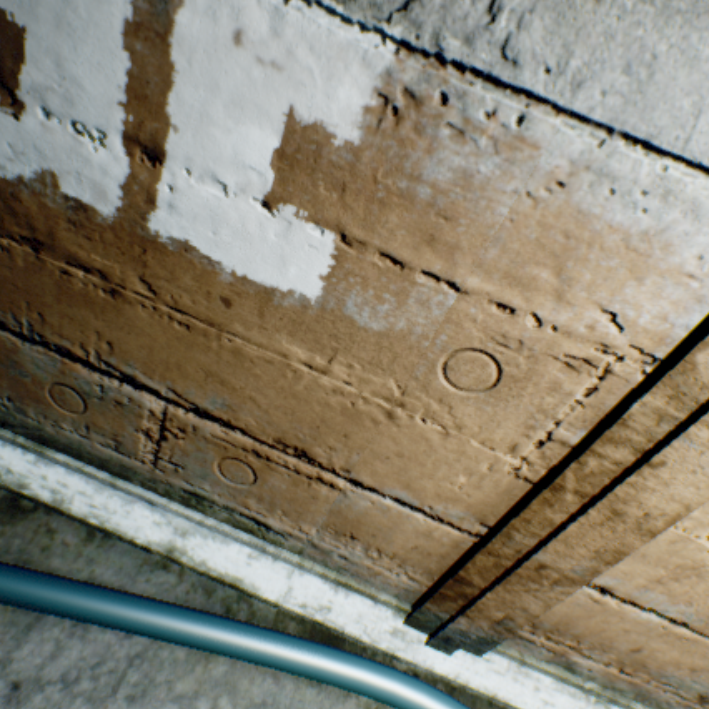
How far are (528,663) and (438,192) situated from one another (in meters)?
1.53

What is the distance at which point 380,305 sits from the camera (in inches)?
40.5

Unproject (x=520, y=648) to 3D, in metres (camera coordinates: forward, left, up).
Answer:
(1.73, -0.50, -0.89)

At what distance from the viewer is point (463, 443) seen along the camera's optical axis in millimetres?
1219

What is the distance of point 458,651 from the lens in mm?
1739

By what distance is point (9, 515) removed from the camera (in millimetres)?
1630

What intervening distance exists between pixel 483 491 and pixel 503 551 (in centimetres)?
18

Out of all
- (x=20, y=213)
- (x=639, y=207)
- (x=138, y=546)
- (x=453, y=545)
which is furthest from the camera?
(x=138, y=546)

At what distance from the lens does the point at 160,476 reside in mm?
1592

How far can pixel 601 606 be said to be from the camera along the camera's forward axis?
1.49 meters

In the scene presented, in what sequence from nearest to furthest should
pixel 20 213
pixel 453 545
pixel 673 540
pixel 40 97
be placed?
1. pixel 40 97
2. pixel 20 213
3. pixel 673 540
4. pixel 453 545

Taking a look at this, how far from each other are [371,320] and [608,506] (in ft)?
2.06

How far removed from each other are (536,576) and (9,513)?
153cm

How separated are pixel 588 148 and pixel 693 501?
764 mm

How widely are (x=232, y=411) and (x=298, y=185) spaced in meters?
0.64

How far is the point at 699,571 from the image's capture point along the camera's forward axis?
4.31ft

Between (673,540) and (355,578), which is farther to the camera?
(355,578)

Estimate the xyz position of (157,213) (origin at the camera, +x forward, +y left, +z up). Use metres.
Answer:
(1.00, 0.39, 0.28)

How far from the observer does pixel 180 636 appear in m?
1.52

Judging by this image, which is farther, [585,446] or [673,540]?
[673,540]

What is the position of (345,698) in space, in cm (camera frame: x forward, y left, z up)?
(163, 3, -99)

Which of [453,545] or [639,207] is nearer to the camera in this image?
[639,207]

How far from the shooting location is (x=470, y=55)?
28.6 inches
